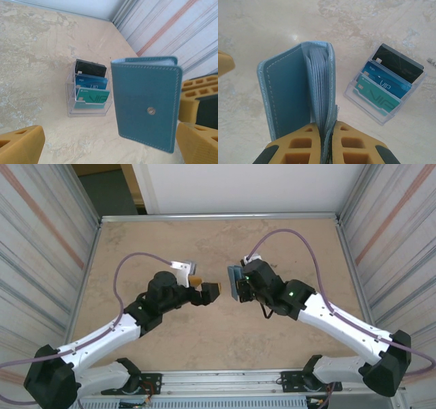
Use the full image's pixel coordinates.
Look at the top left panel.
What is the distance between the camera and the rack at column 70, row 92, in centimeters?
34.1
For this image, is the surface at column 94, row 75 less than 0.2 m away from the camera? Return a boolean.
False
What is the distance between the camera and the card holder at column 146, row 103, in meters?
0.146
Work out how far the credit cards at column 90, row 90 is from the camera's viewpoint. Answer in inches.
12.6
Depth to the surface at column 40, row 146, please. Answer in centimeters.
9.1
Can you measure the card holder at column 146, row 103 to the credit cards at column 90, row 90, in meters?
0.193
